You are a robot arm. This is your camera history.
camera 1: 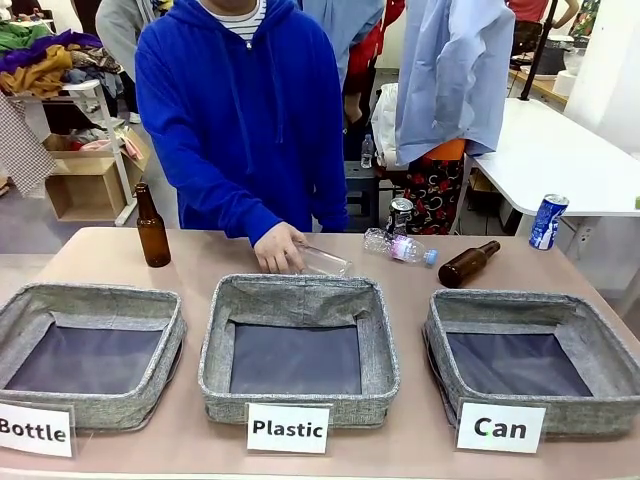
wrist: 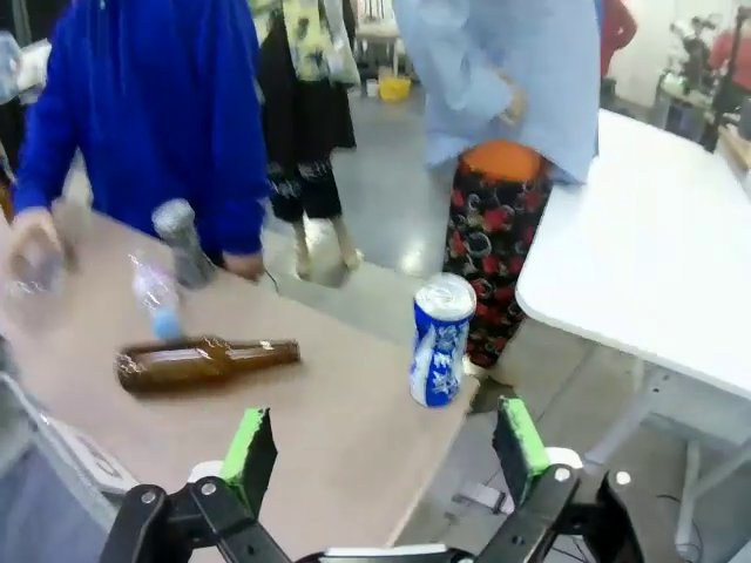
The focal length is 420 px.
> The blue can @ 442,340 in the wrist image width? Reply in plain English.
It's about 5 cm across.
